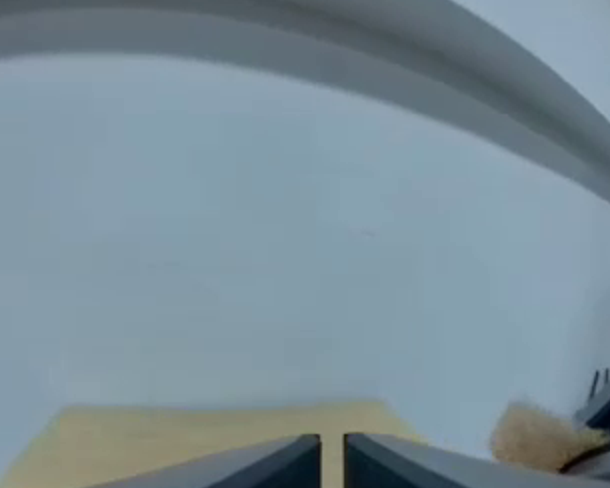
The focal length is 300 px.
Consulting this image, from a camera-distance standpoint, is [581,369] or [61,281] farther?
[581,369]

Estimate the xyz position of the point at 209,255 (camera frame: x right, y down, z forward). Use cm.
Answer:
(-15.3, 1.6, 47.1)

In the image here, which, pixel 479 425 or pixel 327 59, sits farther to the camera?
pixel 479 425

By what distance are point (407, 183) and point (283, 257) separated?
27.7 cm

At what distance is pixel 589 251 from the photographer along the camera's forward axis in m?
0.73

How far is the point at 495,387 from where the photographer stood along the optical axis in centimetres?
62.7

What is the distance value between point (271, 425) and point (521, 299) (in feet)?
2.16

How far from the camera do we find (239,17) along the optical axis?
18.47 inches

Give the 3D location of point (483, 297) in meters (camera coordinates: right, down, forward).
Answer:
(0.403, 0.114, 0.613)

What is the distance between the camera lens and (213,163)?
47.1 centimetres

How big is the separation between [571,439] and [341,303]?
0.42 metres

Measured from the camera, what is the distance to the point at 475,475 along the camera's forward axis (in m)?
0.05

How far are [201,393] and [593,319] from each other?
119.1 centimetres

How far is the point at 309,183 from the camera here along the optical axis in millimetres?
513

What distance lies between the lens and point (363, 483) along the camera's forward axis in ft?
0.26

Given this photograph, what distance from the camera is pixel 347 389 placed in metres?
0.53

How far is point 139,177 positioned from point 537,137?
0.90m

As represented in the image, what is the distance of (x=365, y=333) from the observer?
53.9cm

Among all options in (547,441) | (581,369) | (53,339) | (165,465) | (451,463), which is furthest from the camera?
(581,369)

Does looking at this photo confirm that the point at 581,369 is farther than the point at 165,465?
Yes

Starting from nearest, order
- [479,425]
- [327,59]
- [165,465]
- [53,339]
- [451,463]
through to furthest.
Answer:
1. [451,463]
2. [165,465]
3. [53,339]
4. [327,59]
5. [479,425]

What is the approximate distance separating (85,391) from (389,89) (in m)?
0.77

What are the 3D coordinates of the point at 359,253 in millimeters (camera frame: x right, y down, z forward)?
(97, 16, 538)
